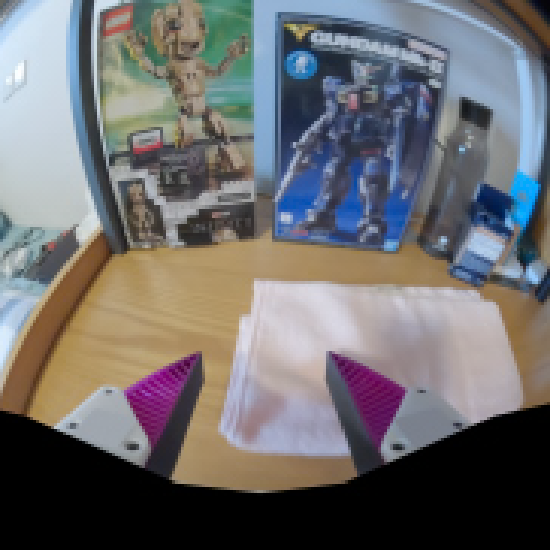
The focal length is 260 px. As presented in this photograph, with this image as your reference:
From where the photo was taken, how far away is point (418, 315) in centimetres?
27.9

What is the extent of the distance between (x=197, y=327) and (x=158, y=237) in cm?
15.8

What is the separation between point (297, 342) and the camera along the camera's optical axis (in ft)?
0.839

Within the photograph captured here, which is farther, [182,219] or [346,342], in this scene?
[182,219]

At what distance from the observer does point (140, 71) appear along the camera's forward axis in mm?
201

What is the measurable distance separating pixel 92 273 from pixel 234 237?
0.721ft

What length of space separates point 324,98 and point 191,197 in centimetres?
20.6

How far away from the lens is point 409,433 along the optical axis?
71mm

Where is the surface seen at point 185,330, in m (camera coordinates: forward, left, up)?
(0.271, 0.095, -0.062)

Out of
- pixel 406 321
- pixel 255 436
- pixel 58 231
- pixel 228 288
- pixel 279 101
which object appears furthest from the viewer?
pixel 58 231

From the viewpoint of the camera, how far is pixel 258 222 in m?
0.416

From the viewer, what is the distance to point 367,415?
0.091m

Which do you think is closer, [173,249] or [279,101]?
[279,101]

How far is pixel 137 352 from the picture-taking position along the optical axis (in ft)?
0.808

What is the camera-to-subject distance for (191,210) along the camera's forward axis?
333mm

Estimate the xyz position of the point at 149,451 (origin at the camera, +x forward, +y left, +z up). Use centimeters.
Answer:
(6.4, 3.9, -5.9)

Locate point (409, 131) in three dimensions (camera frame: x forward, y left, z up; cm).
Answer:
(23.8, -15.5, 15.7)

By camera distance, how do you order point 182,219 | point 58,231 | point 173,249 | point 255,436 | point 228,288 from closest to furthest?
point 255,436, point 228,288, point 182,219, point 173,249, point 58,231

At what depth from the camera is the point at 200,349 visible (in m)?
0.257

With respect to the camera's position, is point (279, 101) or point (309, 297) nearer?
point (279, 101)

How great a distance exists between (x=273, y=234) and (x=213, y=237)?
0.087 metres

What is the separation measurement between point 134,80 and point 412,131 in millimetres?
327

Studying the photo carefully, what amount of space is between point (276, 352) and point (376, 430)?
172mm
